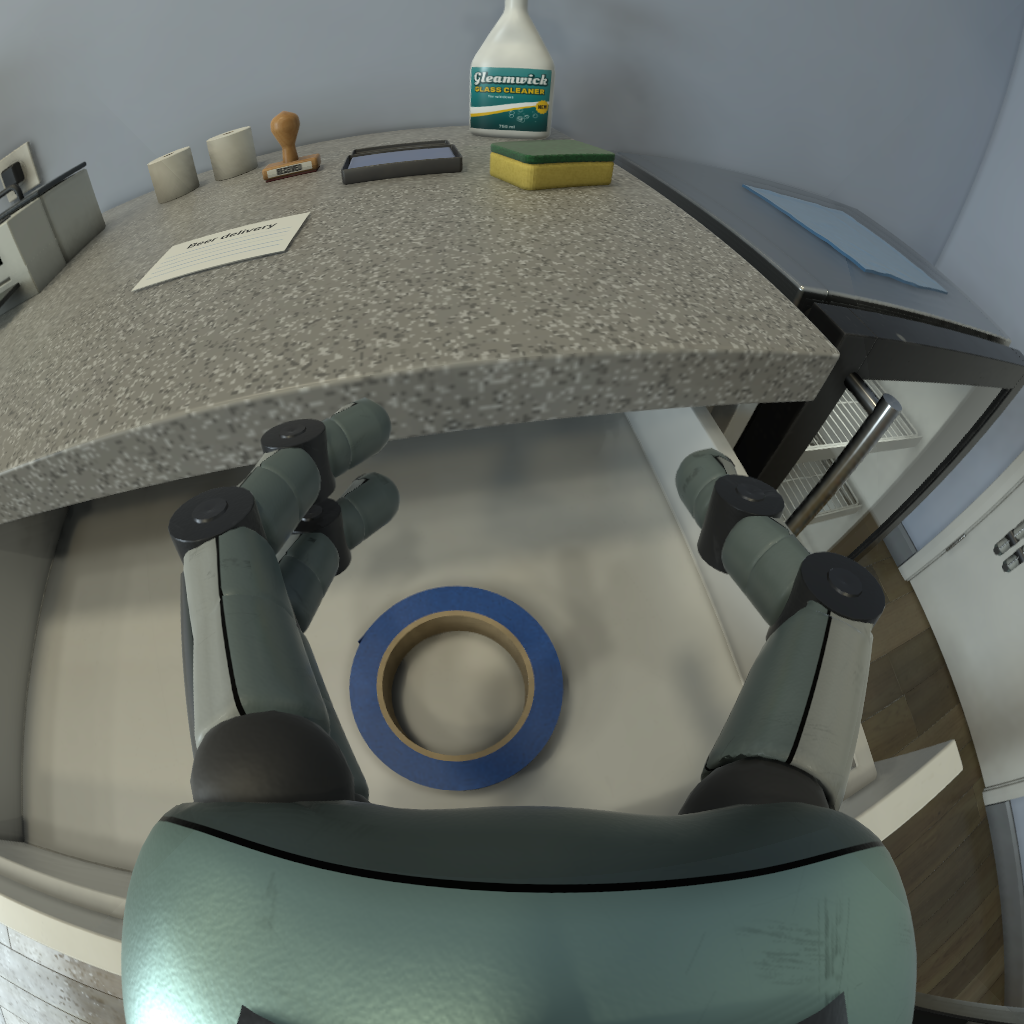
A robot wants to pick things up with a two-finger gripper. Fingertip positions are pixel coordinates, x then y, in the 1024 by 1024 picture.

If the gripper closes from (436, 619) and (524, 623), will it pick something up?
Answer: No

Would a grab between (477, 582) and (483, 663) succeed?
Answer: Yes

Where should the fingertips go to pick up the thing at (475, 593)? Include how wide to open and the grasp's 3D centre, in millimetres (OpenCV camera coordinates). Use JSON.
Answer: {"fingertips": [[498, 679], [570, 656]], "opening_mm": 43, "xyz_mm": [13, 88, 253]}

